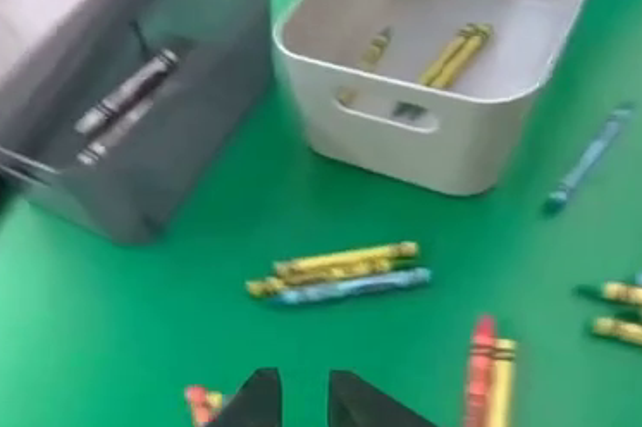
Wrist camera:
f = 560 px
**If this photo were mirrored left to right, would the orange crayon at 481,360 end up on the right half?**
no

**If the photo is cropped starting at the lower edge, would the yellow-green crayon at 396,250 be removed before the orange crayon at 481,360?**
no

